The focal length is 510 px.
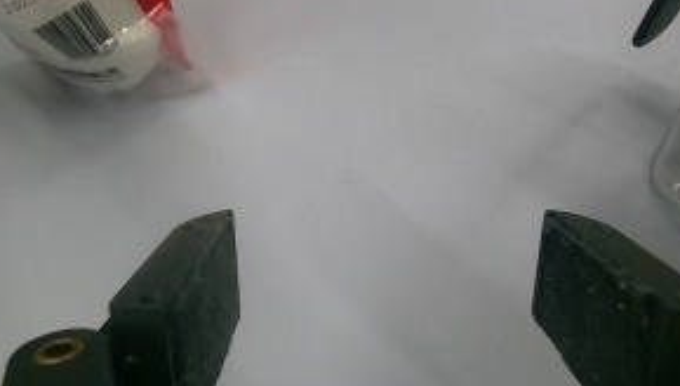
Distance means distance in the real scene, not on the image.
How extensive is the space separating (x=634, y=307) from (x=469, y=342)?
0.304 feet

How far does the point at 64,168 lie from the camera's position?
0.234 meters

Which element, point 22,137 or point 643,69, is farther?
point 22,137

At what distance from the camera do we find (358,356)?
163 millimetres

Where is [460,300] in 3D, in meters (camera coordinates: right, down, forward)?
(0.040, 0.035, 0.166)

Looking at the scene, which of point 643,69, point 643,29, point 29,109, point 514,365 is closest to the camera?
point 514,365

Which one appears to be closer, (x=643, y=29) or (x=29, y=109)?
(x=643, y=29)

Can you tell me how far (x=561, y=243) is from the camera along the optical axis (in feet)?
0.297

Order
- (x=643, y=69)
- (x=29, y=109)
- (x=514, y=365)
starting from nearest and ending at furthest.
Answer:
(x=514, y=365) < (x=643, y=69) < (x=29, y=109)

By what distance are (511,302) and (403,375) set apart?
1.66 inches

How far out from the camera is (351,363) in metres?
0.162

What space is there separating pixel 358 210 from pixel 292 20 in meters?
0.117

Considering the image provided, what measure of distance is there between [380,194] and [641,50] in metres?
0.121

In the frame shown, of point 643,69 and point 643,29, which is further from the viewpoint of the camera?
point 643,69

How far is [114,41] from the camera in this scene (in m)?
0.207

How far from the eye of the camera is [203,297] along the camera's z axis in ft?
0.258

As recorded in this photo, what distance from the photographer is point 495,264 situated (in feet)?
0.559

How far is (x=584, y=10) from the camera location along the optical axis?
0.224 metres

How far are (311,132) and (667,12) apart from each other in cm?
13.3

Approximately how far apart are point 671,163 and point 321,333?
136mm

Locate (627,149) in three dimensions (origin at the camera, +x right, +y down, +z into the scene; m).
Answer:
(0.104, -0.016, 0.184)

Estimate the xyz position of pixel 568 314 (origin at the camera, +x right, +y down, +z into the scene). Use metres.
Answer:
(0.040, 0.021, 0.088)

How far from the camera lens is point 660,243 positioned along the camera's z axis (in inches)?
6.43
